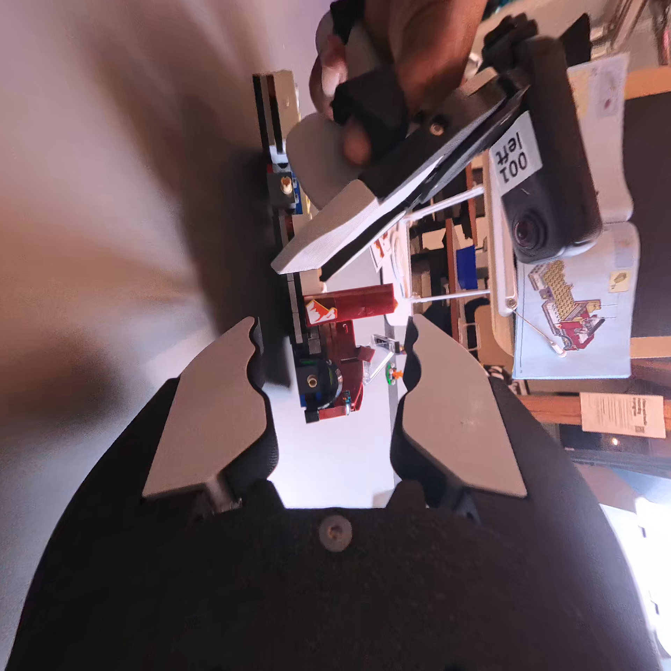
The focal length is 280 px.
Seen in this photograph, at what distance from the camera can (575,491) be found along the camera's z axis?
6.0 centimetres

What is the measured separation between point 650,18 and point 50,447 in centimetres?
623.1

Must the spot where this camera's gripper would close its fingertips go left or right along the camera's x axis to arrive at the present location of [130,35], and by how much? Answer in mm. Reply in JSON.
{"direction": "left", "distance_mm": 87}

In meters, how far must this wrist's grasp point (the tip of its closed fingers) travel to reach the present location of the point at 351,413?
0.173

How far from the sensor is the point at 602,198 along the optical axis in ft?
1.094

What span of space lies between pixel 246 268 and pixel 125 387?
3.62 inches

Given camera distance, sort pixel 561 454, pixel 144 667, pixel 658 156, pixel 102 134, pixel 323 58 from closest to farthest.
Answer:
pixel 144 667 < pixel 561 454 < pixel 102 134 < pixel 323 58 < pixel 658 156

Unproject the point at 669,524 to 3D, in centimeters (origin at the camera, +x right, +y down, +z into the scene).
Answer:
(49.3, 27.9, 41.5)

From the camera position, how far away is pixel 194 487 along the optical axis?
6.0cm

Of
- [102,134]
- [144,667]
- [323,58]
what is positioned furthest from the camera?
[323,58]

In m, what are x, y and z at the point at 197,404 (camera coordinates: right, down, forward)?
(-0.039, 0.019, 0.080)

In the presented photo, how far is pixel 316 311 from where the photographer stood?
0.466ft

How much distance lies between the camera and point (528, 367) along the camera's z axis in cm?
36.1

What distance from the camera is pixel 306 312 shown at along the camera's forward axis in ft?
0.469

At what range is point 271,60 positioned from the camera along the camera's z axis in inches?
8.14

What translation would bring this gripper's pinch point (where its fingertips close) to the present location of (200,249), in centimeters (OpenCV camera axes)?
(-6.9, -3.6, 0.0)

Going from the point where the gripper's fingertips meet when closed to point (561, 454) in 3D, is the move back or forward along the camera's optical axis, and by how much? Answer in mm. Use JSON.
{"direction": "back", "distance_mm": 78}

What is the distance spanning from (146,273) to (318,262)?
0.246 feet

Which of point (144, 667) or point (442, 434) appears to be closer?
point (144, 667)

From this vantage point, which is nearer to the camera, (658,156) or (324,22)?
(324,22)

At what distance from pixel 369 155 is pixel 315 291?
6.9 cm

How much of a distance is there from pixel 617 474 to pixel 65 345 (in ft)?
2.372

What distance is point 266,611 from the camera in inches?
1.62

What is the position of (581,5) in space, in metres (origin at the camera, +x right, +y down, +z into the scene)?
(2.902, -3.887, 3.318)

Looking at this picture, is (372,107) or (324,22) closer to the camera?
(372,107)

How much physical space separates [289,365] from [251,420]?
13.0cm

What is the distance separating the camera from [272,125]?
137 mm
